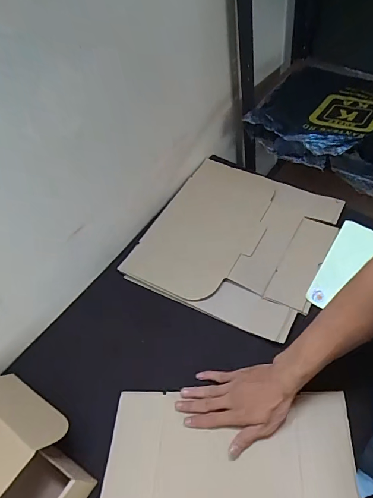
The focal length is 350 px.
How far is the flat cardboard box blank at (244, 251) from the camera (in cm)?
69.4
